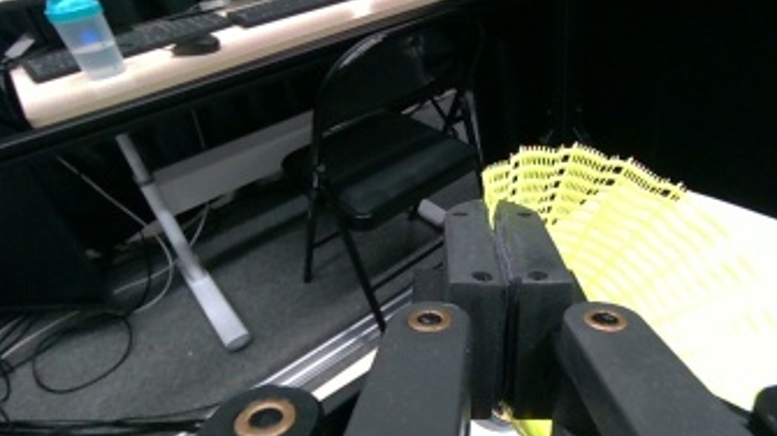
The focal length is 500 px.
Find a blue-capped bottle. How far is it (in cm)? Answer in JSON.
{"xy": [84, 28], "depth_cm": 94.8}
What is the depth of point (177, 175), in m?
1.45
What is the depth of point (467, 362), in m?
0.07
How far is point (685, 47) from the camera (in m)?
1.16
